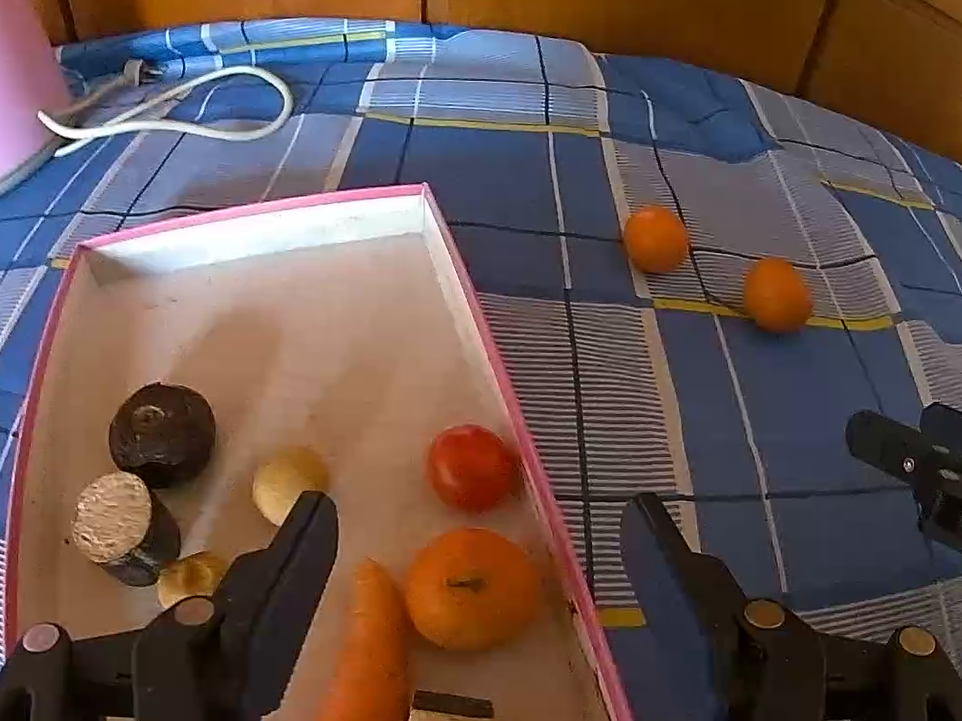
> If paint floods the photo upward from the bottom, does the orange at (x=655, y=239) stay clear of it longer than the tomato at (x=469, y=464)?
yes
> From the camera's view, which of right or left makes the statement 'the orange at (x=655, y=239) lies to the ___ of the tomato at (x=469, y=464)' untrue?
left
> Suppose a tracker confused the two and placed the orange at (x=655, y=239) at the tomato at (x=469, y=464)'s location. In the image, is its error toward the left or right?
left
